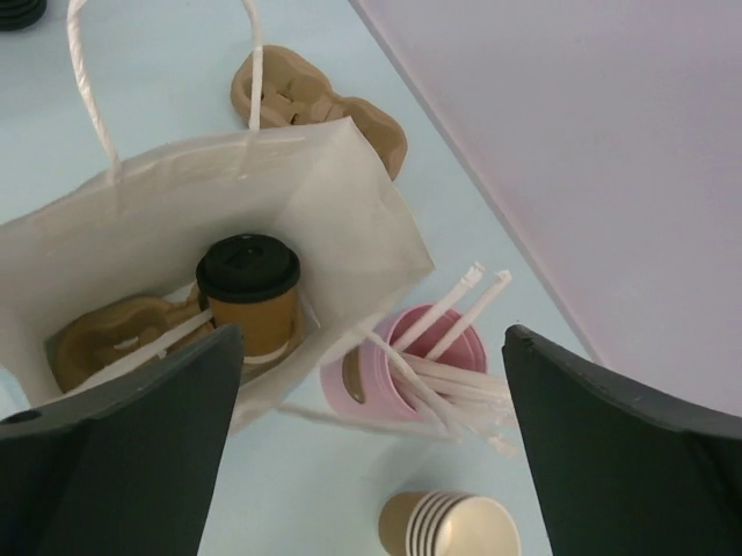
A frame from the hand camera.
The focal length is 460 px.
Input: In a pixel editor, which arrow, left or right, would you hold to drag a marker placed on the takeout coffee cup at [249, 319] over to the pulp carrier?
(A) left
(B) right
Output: A
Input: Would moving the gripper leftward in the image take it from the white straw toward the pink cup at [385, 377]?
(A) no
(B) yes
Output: A
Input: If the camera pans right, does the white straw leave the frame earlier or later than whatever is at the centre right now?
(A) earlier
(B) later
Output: A
